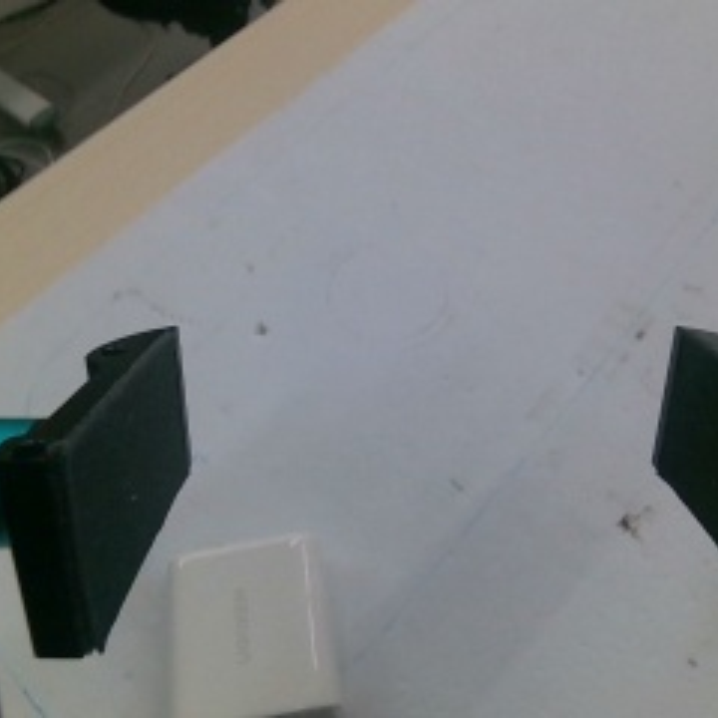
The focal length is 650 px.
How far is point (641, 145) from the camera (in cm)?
30.0
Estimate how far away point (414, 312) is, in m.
0.27
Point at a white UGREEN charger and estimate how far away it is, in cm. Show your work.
Pixel: (252, 647)
Edges: (175, 626), (327, 626)
Apparent size = 327 - 175 = 152 px
Actual size: about 4.5 cm
Distance from the camera = focal length * actual size / apparent size = 650 * 4.5 / 152 = 19.2 cm
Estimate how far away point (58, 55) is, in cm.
149.3
